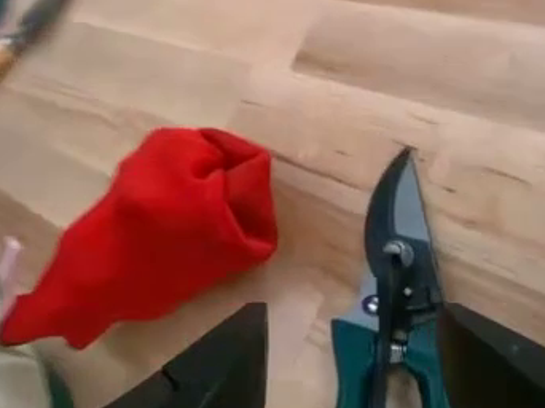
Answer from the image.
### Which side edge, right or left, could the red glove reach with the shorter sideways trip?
left

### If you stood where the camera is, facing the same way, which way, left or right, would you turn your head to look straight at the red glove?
left

